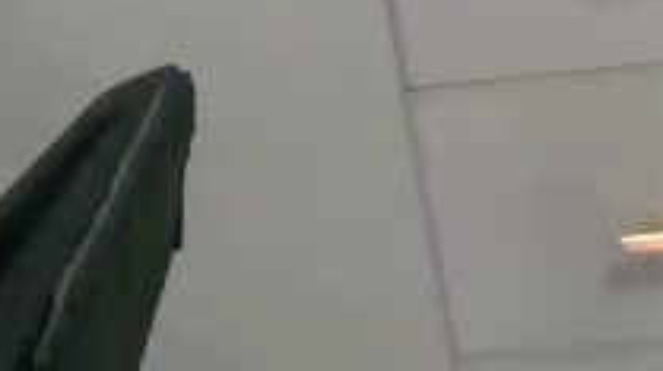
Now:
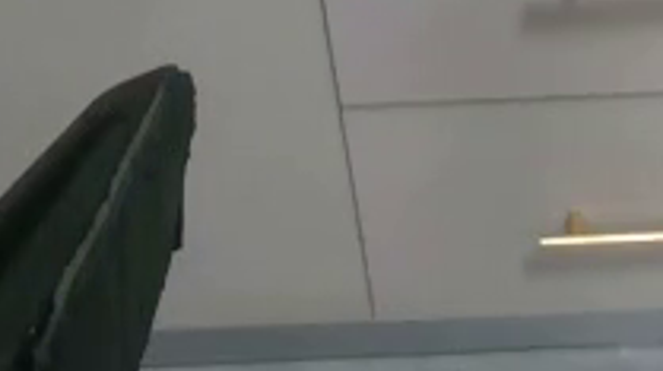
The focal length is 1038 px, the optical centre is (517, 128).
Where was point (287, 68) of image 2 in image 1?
[410, 327]
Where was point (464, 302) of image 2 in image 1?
out of view
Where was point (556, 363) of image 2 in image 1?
out of view
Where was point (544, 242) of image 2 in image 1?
out of view
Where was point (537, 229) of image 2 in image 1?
out of view
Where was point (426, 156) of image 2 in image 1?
out of view
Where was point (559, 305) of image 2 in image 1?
out of view
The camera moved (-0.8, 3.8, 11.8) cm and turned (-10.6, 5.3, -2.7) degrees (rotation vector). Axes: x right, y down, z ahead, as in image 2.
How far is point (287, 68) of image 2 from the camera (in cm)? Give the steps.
In image 1: (410, 327)
Lens distortion: small
Without the rotation = (410, 327) rotated by (10.6, -5.3, 2.7) degrees = (310, 126)
Parallax in y = 126 − 68 = 58 px
Pixels from centre = 126 − 128 = -2 px
Depth = (focal length × move down − pixels from centre × move ahead) / parallax = (1038 × 3.8 − (-2) × 11.8) / 58 = (3944.4 − (-23.6)) / 58 = 3968 / 58 = 68.4 cm
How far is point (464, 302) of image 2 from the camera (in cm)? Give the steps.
In image 1: out of view, so can't triangulate
Estimated depth ≈ 85.9 cm
